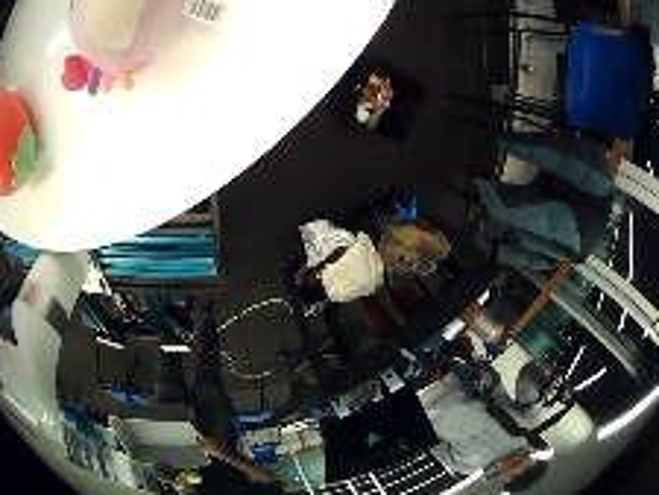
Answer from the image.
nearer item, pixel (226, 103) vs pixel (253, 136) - pixel (226, 103)
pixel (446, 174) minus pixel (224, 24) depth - 130.0 centimeters
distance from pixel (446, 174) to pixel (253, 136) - 158.4 centimeters
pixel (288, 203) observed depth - 109.8 centimeters
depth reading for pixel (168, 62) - 12.5 centimeters
